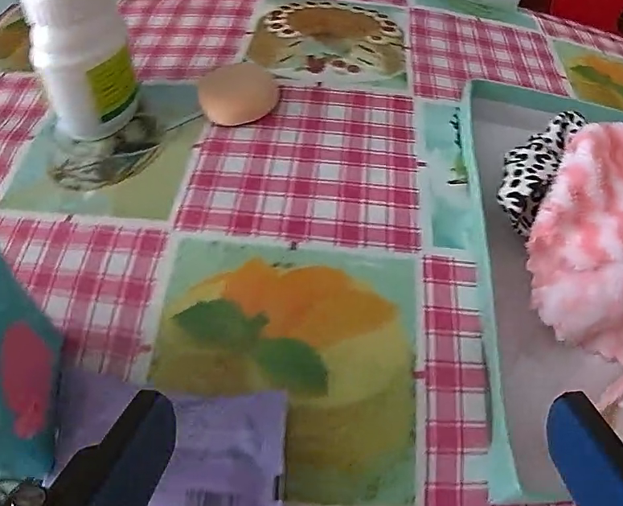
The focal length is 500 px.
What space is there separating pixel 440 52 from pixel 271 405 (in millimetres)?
286

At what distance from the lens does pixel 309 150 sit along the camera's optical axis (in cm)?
27.4

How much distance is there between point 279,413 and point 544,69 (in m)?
0.327

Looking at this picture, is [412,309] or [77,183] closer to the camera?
[412,309]

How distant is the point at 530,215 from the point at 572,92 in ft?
0.606

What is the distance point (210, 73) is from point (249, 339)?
0.578ft

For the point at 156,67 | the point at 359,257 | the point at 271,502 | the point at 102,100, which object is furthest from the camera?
the point at 156,67

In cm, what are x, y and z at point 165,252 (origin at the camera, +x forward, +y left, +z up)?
(23.2, 7.1, 0.1)

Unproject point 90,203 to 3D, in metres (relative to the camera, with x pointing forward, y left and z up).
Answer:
(0.250, 0.121, 0.027)

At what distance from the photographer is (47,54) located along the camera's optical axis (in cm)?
22.2

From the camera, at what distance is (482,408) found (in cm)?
19.2

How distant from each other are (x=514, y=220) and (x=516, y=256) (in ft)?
0.092

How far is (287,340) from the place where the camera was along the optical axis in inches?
8.19

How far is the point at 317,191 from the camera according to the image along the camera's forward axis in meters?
0.257

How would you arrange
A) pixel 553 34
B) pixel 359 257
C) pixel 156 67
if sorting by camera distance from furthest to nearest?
pixel 553 34, pixel 156 67, pixel 359 257

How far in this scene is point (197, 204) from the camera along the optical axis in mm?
250

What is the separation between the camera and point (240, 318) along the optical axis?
21.4 centimetres

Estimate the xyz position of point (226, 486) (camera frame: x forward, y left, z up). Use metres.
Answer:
(0.158, 0.031, -0.081)

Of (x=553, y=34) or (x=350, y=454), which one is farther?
(x=553, y=34)

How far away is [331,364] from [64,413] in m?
0.115

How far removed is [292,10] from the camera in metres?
0.360

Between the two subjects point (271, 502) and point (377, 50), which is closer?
point (271, 502)

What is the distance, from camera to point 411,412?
0.627 feet
